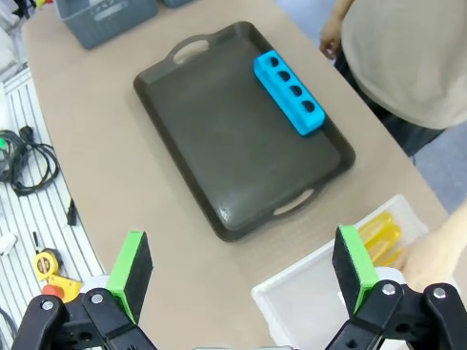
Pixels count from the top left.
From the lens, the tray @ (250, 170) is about 62.3 cm away.
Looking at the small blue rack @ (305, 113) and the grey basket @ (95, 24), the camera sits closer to the small blue rack.
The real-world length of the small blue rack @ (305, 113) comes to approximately 17.6 cm.
